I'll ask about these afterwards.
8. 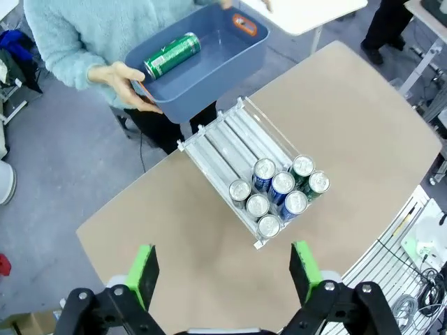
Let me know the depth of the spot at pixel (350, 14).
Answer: 2101 millimetres
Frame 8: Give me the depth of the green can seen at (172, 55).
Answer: 514 millimetres
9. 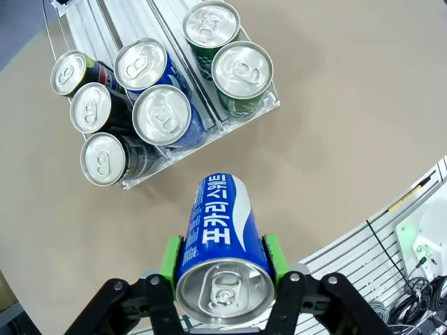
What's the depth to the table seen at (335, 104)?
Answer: 337 millimetres
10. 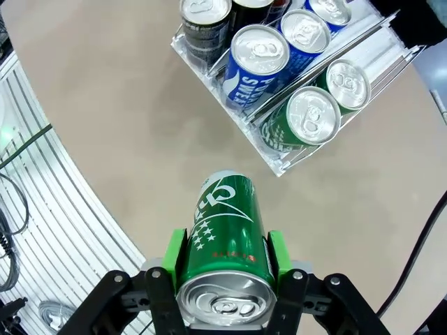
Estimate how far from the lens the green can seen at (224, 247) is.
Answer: 110 millimetres
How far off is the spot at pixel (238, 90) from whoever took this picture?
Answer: 256 millimetres
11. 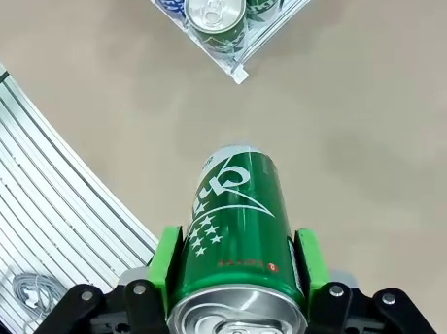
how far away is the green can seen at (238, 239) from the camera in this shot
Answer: 119 millimetres
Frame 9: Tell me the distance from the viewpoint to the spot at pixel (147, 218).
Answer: 356 millimetres
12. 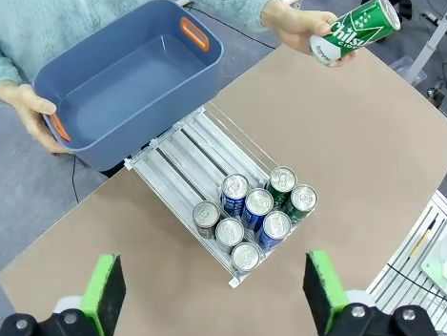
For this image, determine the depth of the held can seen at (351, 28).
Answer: 441 millimetres
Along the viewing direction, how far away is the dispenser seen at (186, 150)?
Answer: 809 millimetres
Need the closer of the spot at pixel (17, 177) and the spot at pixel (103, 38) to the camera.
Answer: the spot at pixel (103, 38)
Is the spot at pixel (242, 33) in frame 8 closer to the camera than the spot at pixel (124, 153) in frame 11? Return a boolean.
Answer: false
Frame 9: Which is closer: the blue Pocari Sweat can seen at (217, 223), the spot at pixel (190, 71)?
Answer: the blue Pocari Sweat can seen at (217, 223)
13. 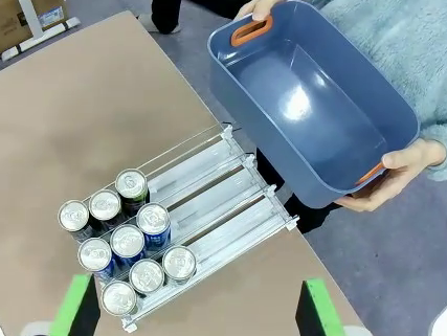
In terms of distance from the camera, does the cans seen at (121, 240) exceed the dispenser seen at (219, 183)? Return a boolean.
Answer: false
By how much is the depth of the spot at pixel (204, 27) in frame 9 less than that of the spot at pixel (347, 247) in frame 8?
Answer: 429 millimetres
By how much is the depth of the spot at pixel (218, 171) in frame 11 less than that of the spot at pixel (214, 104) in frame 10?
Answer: 168 millimetres
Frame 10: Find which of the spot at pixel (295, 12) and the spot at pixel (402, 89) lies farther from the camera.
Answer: the spot at pixel (402, 89)
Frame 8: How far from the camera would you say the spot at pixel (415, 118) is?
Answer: 730 millimetres
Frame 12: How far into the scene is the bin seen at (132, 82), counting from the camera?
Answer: 626 millimetres
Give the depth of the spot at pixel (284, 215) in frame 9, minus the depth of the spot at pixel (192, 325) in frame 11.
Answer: 245 millimetres
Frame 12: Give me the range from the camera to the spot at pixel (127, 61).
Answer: 646 millimetres
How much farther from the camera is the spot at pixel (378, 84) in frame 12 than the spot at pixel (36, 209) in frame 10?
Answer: 453 millimetres
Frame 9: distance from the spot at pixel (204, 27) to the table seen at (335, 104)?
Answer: 229 millimetres
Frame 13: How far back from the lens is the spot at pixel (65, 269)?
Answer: 645 millimetres
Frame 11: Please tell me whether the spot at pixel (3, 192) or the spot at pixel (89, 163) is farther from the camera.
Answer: the spot at pixel (3, 192)
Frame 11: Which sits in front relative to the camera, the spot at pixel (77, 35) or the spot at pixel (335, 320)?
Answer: the spot at pixel (335, 320)
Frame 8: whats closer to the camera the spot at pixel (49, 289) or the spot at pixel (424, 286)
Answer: the spot at pixel (424, 286)
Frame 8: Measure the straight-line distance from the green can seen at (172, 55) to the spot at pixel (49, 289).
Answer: 1886 millimetres
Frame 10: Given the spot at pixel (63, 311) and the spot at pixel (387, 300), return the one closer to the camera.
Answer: the spot at pixel (387, 300)
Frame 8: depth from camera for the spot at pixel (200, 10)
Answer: 511 millimetres
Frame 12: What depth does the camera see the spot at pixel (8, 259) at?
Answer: 1502 millimetres
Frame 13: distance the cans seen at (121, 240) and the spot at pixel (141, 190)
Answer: 93 millimetres
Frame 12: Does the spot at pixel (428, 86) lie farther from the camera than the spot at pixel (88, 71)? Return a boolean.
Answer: true
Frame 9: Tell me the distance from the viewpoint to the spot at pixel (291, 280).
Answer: 101 millimetres
